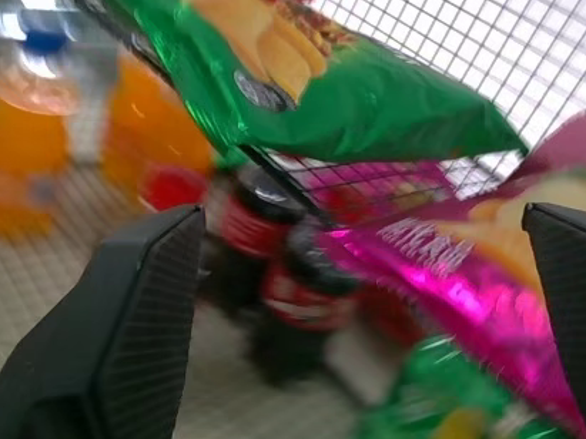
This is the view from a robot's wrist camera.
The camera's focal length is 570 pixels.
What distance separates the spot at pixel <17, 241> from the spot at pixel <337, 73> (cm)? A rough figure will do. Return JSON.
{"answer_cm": 31}

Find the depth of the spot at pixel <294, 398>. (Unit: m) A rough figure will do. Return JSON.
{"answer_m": 0.41}

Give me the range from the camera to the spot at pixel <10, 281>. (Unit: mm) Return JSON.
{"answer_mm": 399}

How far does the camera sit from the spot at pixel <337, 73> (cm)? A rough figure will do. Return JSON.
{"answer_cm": 22}

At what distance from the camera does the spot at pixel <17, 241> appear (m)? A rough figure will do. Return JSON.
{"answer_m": 0.43}

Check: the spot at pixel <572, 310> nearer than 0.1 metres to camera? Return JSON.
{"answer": true}

